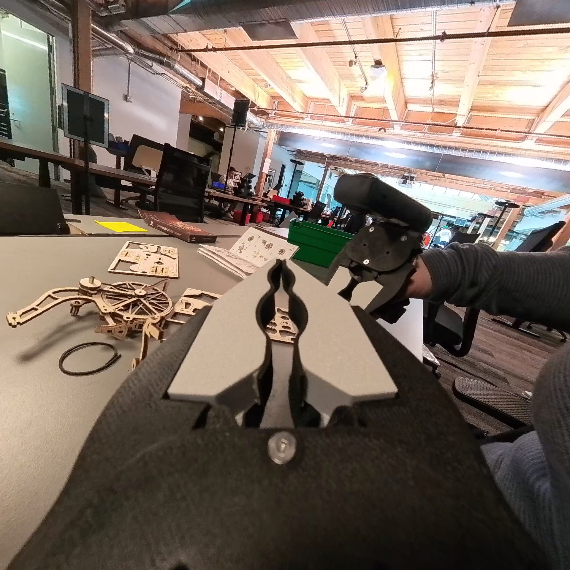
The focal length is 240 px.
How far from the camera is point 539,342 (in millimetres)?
3086

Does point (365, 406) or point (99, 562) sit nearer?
point (99, 562)

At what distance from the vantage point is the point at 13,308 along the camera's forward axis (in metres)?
0.220

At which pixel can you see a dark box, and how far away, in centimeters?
(182, 229), 60.1 centimeters

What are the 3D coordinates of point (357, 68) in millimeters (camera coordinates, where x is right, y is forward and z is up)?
(1325, 4365, 3953)

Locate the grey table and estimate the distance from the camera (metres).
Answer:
(46, 432), 0.136 metres

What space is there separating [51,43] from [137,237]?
6620mm

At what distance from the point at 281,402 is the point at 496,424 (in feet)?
6.030

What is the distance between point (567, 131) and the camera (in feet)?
13.919

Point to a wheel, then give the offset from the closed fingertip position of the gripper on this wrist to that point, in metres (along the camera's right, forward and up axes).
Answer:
(139, 293), offset (-0.156, 0.104, -0.025)

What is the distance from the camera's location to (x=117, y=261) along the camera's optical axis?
1.208 feet

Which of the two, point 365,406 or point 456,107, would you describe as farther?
point 456,107

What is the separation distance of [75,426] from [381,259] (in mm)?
270

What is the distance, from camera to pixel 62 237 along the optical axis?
40.5 cm

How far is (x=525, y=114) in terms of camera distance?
14.375 feet

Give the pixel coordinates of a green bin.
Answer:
(314,243)

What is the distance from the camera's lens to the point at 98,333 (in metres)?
0.219

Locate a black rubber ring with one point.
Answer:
[89,357]

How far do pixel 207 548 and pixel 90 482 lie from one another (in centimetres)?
2.9

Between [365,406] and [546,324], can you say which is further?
[546,324]

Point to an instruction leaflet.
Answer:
(246, 256)

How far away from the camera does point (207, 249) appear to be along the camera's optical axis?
1.689ft

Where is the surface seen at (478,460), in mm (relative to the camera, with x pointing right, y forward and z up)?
(42, 52, -38)
